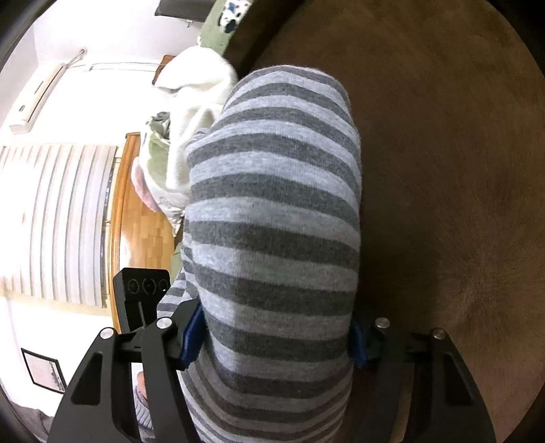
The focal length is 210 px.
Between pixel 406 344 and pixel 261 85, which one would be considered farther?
pixel 261 85

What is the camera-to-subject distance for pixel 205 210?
7.8 cm

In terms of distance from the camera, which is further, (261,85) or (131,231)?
(131,231)

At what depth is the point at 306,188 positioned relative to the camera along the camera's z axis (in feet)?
0.24

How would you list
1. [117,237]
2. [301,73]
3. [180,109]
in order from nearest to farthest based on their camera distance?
[301,73]
[180,109]
[117,237]

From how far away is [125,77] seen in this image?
121.7cm

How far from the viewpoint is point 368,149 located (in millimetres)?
152

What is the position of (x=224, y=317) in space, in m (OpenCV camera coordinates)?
(-0.017, 0.033, 0.069)

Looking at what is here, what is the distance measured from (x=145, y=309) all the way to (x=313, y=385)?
18.3cm

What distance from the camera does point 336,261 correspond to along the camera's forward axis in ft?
0.24

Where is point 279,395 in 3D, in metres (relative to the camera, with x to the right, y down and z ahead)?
(0.004, 0.069, 0.065)

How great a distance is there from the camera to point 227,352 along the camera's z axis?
6.7cm

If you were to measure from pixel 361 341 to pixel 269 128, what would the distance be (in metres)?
0.09

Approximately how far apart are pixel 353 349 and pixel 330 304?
27 mm

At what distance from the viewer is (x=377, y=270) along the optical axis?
13.8 cm

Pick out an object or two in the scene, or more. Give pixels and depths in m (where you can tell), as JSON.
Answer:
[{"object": "white garment", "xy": [191, 112]}, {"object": "sweater", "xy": [272, 221], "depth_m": 0.070}, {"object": "wooden floor", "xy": [143, 225], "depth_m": 1.137}]

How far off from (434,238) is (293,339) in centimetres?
10.8

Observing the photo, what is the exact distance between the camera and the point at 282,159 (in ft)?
0.24
